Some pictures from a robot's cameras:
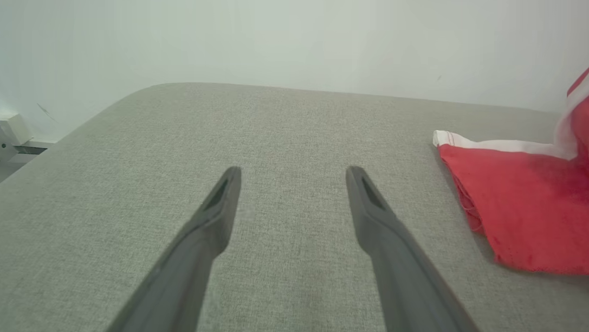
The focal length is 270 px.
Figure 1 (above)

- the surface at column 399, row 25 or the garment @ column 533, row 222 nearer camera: The garment @ column 533, row 222.
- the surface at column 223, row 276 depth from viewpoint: 0.179 m.
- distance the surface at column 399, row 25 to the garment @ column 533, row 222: 0.479 m.
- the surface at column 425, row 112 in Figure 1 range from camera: 0.388 m.
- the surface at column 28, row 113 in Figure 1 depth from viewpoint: 0.740 m.
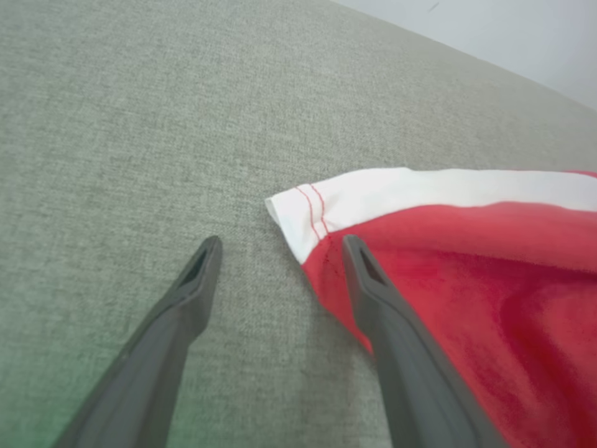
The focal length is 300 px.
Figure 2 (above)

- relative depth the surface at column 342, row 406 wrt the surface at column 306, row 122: -0.058 m.
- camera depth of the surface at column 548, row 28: 0.495 m.
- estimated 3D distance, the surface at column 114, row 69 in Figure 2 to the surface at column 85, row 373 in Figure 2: 0.124 m.
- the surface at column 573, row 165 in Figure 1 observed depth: 0.252 m.
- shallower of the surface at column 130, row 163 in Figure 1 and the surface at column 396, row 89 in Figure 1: The surface at column 130, row 163 in Figure 1.
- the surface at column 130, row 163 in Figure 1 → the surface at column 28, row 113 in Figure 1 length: 0.802 m.
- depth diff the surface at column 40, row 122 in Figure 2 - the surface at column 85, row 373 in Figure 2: 0.029 m.
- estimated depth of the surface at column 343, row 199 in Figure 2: 0.128 m.
